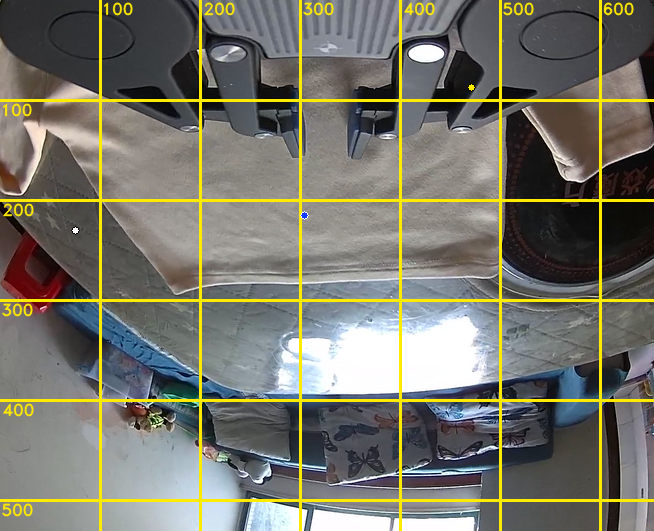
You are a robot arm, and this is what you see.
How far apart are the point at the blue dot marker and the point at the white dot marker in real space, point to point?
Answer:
The estimated distance from the point at the white dot marker to the point at the blue dot marker is 26.1 cm.
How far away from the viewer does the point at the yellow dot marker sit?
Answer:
The depth of the point at the yellow dot marker is 6.9 cm.
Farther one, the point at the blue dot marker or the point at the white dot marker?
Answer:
Of the point at the blue dot marker and the point at the white dot marker, the camera is farther from the point at the white dot marker.
